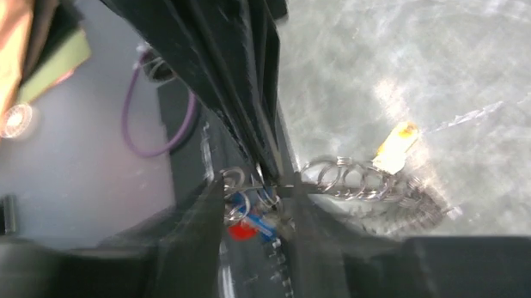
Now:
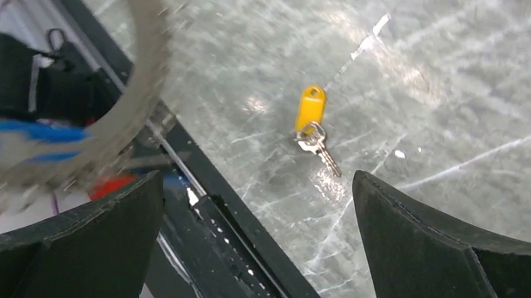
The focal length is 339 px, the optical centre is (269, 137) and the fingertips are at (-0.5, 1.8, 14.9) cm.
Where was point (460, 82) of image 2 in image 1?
out of view
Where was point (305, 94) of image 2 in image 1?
[400, 127]
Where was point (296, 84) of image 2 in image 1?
[397, 115]
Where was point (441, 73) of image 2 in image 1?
[524, 167]
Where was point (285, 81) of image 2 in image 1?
[389, 108]
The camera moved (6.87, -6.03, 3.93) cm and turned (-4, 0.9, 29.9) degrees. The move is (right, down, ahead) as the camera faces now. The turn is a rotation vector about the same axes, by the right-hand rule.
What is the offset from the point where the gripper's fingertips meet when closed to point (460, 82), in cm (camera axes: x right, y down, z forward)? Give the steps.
Match in image 1: out of view, so can't triangulate
Estimated depth ≈ 25.2 cm
Right of the camera ≈ 14.4 cm
Down from the camera ≈ -4.1 cm
Offset = (right, down, depth) − fingertips = (14.4, -4.1, 25.2) − (-0.5, 1.8, 14.9) = (14.9, -5.9, 10.3) cm
Between the fingers? no
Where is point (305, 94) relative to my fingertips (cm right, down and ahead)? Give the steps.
Match in image 1: (400, 127)
Lens distortion: small
With the camera's turn undone = (400, 127) rotated by (4, -0.9, -29.9) degrees = (367, 41)
Parallax in x = 367 − 305 = 62 px
Pixels from centre = 367 − 269 = 98 px
Depth = (focal length × move right − pixels from centre × move ahead) / parallax = (339 × 6.87 − 98 × 3.93) / 62 = (2328.93 − 385.14) / 62 = 1943.79 / 62 = 31.4 cm
Right of the camera = (x − centre x) × depth / focal length = (305 − 269) × 31.4 / 339 = 3.3 cm
Down from the camera = (y − centre y) × depth / focal length = (94 − 137) × 31.4 / 339 = -4.0 cm
Offset = (right, down, depth) − fingertips = (3.3, -4.0, 31.4) − (-0.5, 1.8, 14.9) = (3.8, -5.8, 16.5) cm
Between the fingers? no
